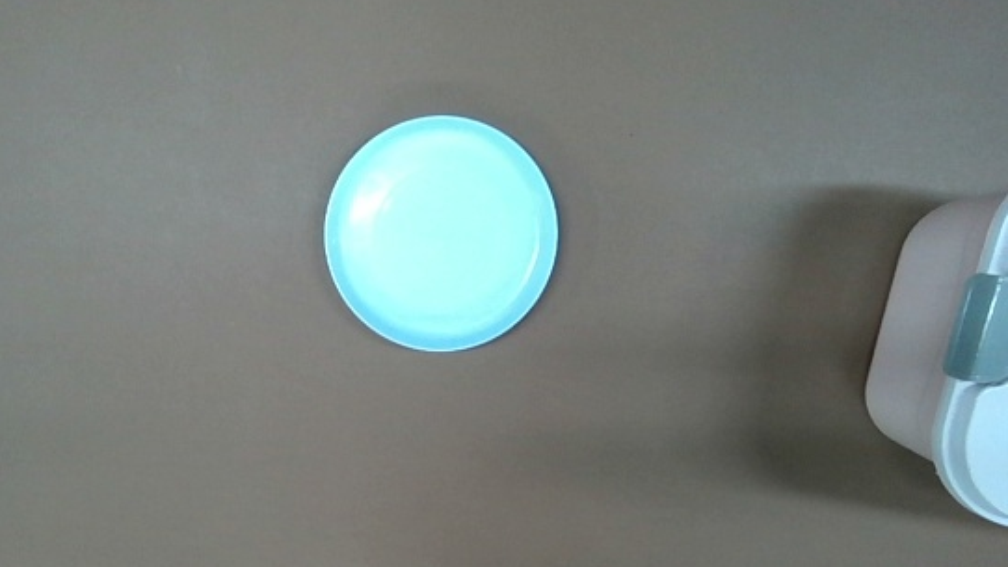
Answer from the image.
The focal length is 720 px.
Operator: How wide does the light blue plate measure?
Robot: My estimate is 18.7 cm.
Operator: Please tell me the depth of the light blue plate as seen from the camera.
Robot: Its depth is about 58.5 cm.
